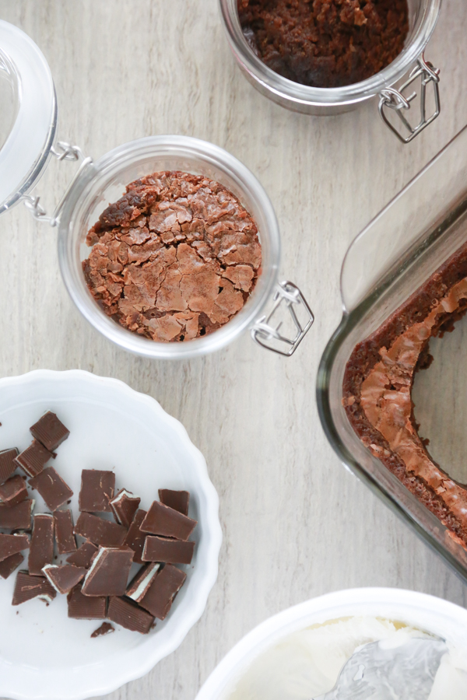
### How wide should I open the fingers to get around the chocolate brownie @ x=173, y=257 (millimeters)? Format: JSON
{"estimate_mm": 69}

### Check whether the width of the metal wire bail clasp @ x=405, y=101 is under 20 millimeters. Format: JSON
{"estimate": false}

### The chocolate chunk @ x=41, y=544 length (millimeters)? Format: JSON
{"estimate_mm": 27}

### Width across the chocolate chunk @ x=41, y=544, please. In millimeters, please. Format: JSON
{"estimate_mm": 10}

